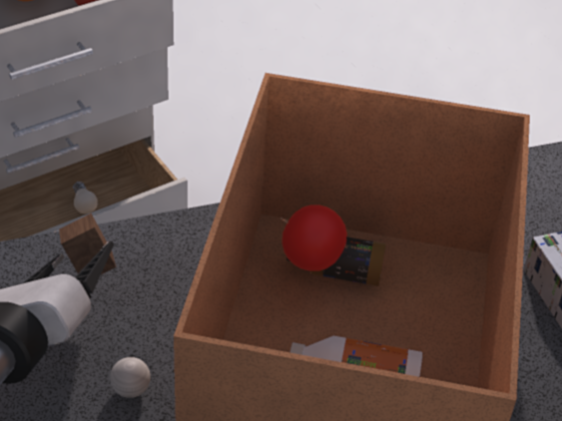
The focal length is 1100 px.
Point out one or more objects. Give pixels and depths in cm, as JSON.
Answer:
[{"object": "block", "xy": [84, 242], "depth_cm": 120.3}, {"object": "ball", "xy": [130, 377], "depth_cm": 115.7}]

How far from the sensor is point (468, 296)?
4.314ft

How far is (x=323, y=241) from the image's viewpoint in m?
1.221

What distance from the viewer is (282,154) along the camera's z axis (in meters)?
1.324

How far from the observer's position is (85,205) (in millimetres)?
2337

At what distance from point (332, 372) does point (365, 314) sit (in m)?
0.332

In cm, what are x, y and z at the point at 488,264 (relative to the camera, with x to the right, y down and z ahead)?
(25.3, 6.6, 134.2)

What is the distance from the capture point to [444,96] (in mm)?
2758

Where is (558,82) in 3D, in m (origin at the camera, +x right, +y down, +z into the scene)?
(0.709, -0.328, 2.826)

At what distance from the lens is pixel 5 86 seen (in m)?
1.920

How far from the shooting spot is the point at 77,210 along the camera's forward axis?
2.376m

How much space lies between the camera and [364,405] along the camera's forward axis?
0.981 meters

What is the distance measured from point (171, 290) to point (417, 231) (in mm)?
314

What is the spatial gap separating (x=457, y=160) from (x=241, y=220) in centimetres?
26.4

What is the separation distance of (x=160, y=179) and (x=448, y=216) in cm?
113.1
